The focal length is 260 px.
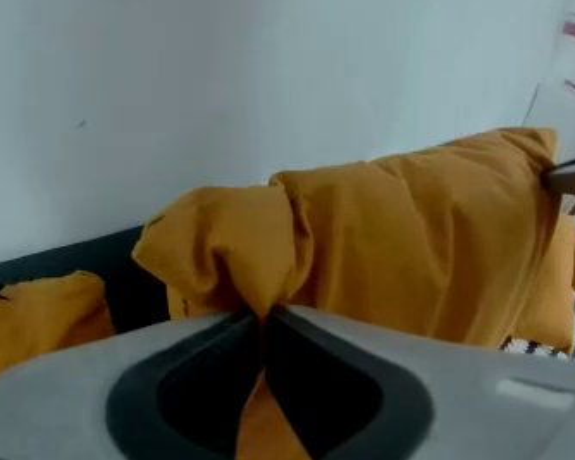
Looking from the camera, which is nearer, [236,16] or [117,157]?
[236,16]

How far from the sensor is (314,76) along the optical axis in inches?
10.07

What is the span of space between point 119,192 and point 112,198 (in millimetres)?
11

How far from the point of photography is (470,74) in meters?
0.424

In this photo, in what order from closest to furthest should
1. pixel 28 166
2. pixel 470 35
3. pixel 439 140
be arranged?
pixel 28 166, pixel 470 35, pixel 439 140

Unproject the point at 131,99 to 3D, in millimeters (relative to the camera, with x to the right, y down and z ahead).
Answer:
(-132, -108, 178)

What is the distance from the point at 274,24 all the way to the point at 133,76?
0.452 ft

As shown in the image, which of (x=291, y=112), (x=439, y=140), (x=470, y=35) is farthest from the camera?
(x=439, y=140)

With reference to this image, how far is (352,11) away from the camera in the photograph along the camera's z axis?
8.71 inches

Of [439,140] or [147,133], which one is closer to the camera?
[147,133]

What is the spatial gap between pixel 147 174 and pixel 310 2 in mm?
240

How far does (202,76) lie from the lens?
0.646 feet

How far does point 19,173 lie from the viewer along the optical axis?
16.0 cm

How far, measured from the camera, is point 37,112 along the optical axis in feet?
0.457

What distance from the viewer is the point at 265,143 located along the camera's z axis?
285 mm

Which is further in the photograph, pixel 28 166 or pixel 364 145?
pixel 364 145

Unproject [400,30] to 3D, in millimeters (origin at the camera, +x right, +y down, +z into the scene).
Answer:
(156, -255, 269)

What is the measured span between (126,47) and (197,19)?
0.063m

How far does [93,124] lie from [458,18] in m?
0.541

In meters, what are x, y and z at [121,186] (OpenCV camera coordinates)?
(-0.166, -0.039, 0.227)

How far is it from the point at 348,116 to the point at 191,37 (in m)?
0.225

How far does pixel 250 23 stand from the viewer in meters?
0.184

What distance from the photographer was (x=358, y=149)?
1.245 ft
